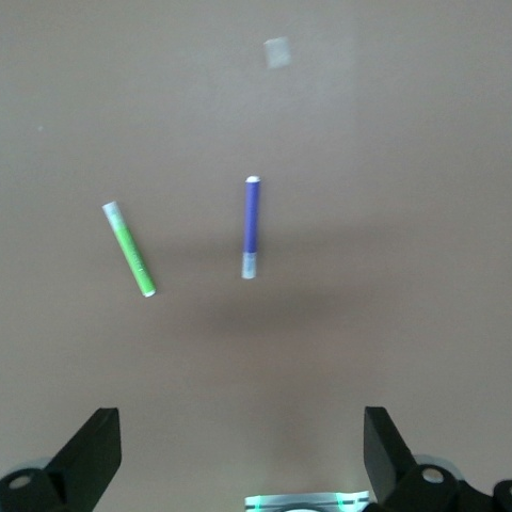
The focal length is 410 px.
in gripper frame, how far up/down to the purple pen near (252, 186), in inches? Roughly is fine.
up: 5 inches
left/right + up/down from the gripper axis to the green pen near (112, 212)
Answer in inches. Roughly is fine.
left: 7 inches / up: 4 inches
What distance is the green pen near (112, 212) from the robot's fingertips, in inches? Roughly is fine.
17 inches
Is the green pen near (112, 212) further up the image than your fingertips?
yes
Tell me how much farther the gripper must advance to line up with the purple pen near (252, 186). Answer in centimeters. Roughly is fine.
36 centimeters
